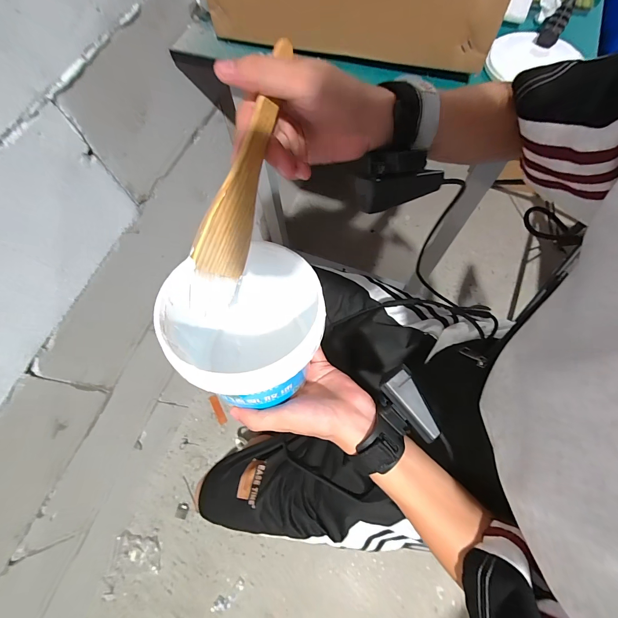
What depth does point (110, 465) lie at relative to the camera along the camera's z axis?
856mm

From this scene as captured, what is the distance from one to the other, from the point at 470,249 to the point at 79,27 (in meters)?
1.20

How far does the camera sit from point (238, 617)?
77.6 centimetres

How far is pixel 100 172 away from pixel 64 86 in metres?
0.10

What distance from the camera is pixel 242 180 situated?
22.4 centimetres

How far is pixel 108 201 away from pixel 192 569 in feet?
2.97

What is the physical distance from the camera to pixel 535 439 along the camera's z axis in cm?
23.1

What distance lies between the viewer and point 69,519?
76.6cm

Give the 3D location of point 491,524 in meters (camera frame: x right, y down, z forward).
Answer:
(0.163, 0.193, 0.284)

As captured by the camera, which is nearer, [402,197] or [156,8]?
[402,197]

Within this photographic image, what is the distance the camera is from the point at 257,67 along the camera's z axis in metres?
0.20

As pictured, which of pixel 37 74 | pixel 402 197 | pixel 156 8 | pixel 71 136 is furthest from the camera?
pixel 156 8

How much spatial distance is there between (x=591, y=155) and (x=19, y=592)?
3.679 ft

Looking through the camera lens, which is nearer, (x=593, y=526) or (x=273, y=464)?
(x=593, y=526)

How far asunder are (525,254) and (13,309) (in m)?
1.40

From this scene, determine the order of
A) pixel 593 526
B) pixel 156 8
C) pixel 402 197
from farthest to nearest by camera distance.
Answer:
pixel 156 8
pixel 402 197
pixel 593 526

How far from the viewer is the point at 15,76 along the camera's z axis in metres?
0.34

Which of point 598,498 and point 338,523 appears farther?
point 338,523

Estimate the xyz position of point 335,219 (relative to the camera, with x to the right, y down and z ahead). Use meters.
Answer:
(0.103, -0.345, 1.223)

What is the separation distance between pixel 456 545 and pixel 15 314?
572mm

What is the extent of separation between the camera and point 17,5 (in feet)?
1.07

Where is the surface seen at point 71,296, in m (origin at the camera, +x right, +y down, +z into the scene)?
(-0.364, -0.018, 0.485)

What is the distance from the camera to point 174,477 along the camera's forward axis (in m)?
0.91
